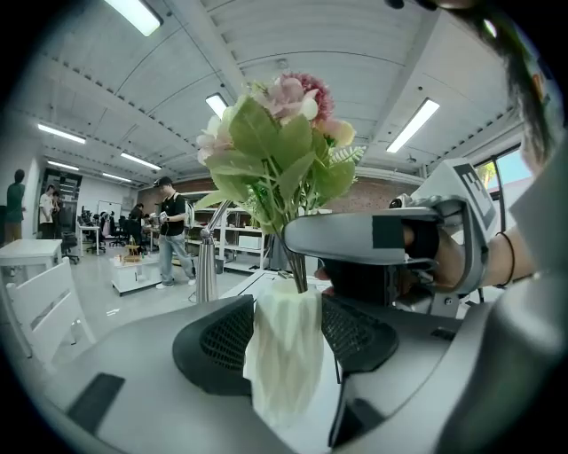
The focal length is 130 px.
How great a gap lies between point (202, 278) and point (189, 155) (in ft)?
12.547

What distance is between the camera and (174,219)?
1.439m

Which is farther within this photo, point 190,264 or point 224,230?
point 224,230

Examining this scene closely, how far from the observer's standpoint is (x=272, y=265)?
2.582 metres

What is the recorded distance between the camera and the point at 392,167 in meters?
2.621

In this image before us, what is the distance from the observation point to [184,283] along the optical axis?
70.72 inches

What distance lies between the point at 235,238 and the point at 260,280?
8.915 ft

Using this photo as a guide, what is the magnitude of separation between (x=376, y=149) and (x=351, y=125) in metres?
0.881

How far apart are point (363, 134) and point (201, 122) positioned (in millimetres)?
2840

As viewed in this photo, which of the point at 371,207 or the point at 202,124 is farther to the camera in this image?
the point at 371,207

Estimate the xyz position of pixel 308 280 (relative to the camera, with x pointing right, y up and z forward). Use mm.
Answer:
(116, -265, 652)

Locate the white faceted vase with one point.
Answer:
(284, 356)

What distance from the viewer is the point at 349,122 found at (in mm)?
1674

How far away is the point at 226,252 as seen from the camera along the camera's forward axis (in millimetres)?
3036

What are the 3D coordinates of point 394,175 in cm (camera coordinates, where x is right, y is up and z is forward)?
(237.9, 117.6, 234.6)

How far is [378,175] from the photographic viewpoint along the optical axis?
8.189ft

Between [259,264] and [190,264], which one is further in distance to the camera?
[259,264]

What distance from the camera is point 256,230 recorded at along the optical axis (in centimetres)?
263.4
